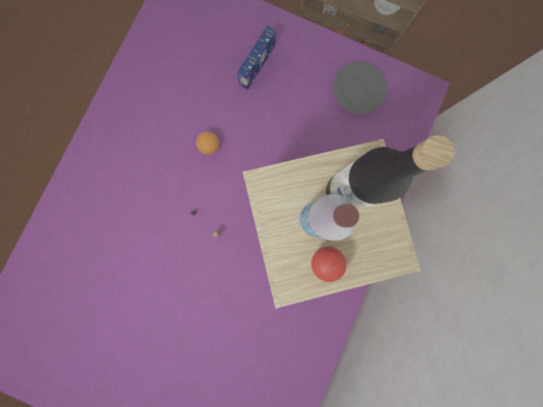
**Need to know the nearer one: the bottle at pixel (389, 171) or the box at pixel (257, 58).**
bottle

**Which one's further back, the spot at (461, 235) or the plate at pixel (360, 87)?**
plate at pixel (360, 87)

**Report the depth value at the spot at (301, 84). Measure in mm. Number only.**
1009

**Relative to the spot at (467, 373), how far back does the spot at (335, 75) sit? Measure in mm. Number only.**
418

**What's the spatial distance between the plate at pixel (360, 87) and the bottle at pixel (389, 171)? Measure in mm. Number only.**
814

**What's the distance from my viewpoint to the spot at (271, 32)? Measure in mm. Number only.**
932

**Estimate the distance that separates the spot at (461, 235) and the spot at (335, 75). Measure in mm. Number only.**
671

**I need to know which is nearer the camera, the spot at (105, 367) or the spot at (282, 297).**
spot at (282, 297)

